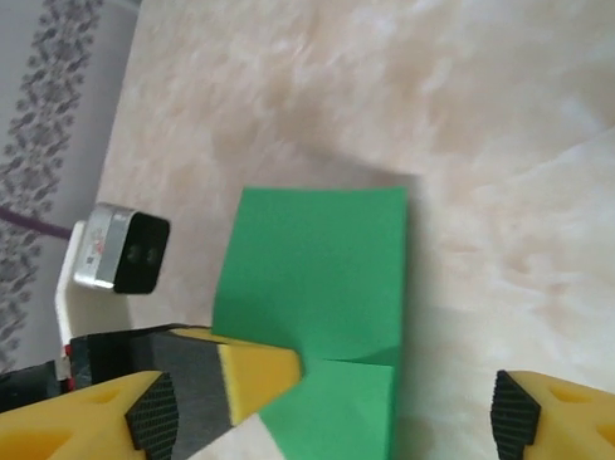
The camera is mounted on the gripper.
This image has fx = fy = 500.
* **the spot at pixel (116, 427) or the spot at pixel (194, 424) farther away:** The spot at pixel (194, 424)
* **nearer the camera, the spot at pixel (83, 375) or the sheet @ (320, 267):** The spot at pixel (83, 375)
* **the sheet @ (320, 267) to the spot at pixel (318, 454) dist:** 9.0 centimeters
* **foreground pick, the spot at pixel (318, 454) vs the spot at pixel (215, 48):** The spot at pixel (318, 454)
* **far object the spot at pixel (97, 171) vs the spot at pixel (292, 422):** The spot at pixel (97, 171)
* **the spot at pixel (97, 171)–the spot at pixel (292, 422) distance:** 57.4 centimeters
